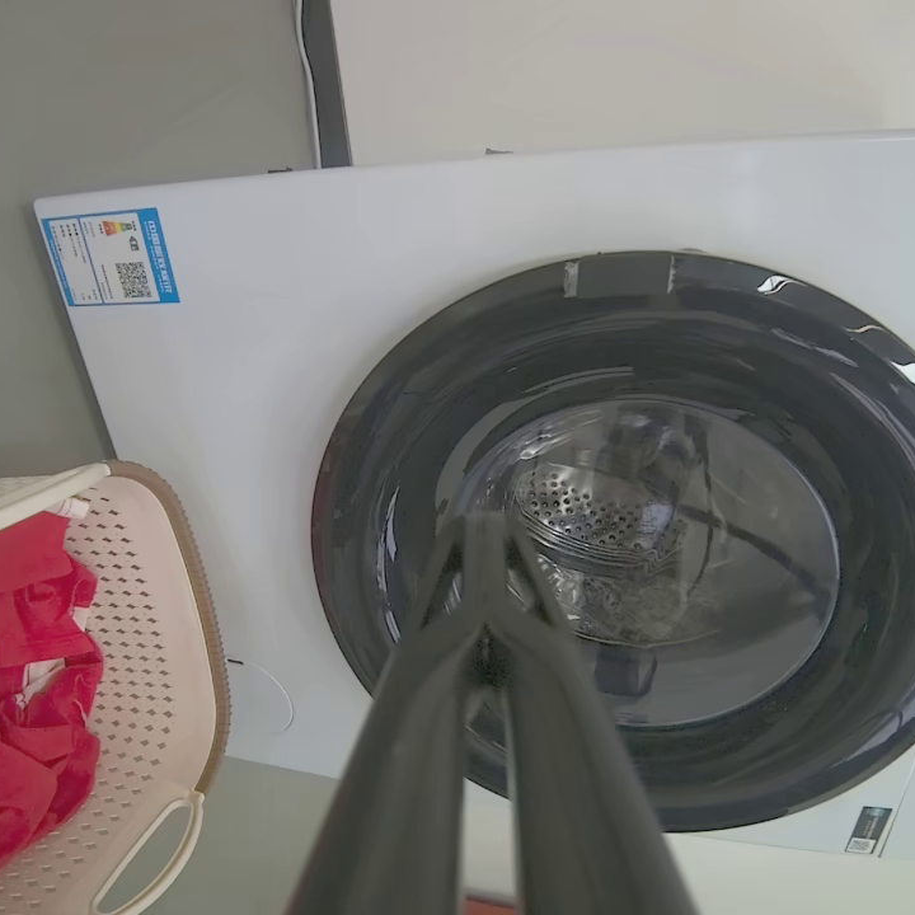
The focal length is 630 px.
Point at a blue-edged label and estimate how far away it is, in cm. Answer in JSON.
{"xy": [106, 245], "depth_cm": 44.1}
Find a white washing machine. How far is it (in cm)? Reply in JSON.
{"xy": [829, 372], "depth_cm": 37.0}
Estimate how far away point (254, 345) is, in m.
0.453
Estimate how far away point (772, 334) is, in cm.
36.5
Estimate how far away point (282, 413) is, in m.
0.476
